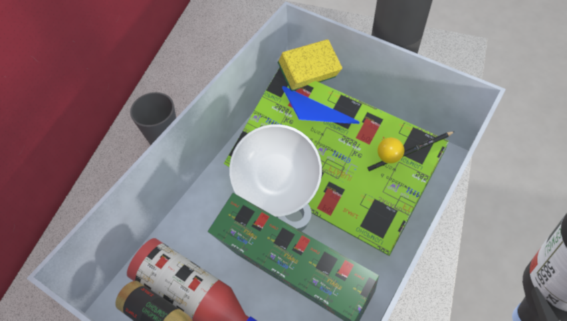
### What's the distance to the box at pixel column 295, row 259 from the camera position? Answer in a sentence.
The depth at the box at pixel column 295, row 259 is 60.3cm.

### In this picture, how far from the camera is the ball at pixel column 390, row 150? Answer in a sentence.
The ball at pixel column 390, row 150 lies at roughly 71.2cm from the camera.

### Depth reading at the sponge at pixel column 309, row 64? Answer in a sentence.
From the viewpoint of this photo, the sponge at pixel column 309, row 64 is 80.0cm away.

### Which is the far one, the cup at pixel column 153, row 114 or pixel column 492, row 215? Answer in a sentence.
In terms of distance to the camera, between the cup at pixel column 153, row 114 and pixel column 492, row 215 the larger belongs to pixel column 492, row 215.

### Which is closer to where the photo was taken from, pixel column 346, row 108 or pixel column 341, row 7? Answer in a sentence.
Checking pixel column 346, row 108 against pixel column 341, row 7, the one with less depth is pixel column 346, row 108.

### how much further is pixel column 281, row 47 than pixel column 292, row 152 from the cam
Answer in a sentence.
Relative to the camera, pixel column 281, row 47 is deeper than pixel column 292, row 152 by 17.6cm.

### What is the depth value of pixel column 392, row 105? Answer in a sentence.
From where the picture was taken, pixel column 392, row 105 is about 89.7cm away.

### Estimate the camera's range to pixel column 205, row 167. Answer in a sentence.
The distance from the camera to pixel column 205, row 167 is 86.7cm.

